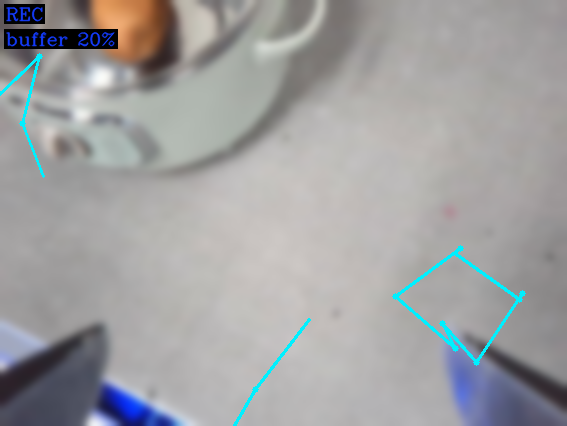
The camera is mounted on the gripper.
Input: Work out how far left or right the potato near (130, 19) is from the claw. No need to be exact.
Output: left by 11 centimeters
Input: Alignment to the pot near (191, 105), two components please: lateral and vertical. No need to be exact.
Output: left by 7 centimeters, up by 4 centimeters
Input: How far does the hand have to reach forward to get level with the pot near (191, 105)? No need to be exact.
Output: 24 centimeters
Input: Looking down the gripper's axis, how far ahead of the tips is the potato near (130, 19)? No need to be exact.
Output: 28 centimeters
